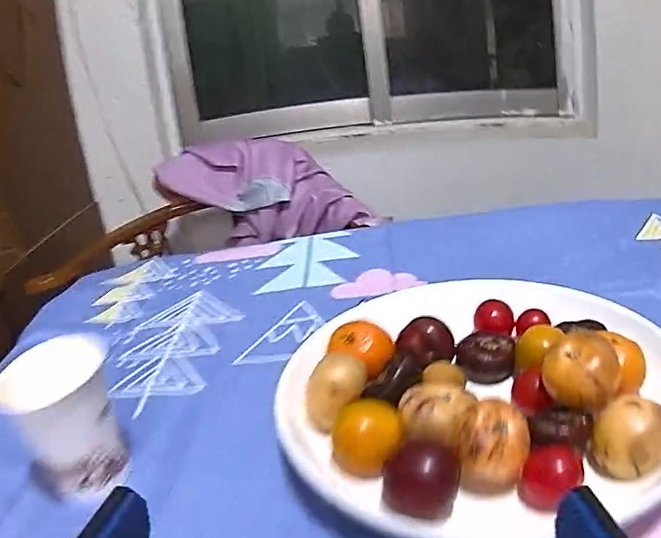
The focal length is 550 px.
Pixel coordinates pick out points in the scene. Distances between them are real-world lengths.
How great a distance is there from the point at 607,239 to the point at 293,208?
67.8 cm

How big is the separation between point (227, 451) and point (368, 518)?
5.31 inches

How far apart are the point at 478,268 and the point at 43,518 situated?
431 mm

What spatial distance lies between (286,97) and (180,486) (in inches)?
53.11

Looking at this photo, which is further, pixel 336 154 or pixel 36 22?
pixel 336 154

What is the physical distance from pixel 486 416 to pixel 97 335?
38.9 centimetres

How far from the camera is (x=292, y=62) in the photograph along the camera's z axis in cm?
145.9

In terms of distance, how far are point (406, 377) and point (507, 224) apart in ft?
1.16

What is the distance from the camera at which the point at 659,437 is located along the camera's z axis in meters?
0.23

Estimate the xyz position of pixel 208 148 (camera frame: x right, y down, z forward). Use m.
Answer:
(-0.271, -0.273, 1.176)

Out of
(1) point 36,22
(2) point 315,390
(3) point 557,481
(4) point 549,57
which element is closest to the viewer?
(3) point 557,481

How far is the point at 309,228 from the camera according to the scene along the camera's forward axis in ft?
3.51

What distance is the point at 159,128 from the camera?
54.64 inches

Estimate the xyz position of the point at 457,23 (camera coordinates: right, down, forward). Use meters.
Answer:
(0.343, -0.699, 1.392)

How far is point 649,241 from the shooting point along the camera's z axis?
533 millimetres

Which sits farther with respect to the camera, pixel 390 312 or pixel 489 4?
pixel 489 4

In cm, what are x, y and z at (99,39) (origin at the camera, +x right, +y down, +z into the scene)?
(-60.8, -62.7, 126.5)

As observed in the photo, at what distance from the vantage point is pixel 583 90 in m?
1.38

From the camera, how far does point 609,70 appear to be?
4.223ft

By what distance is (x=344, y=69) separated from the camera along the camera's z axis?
1.45 meters

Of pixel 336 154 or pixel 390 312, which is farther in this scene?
pixel 336 154

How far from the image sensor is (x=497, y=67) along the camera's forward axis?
1.43 meters

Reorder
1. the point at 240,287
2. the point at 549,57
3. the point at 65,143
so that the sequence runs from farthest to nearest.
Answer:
the point at 549,57
the point at 65,143
the point at 240,287
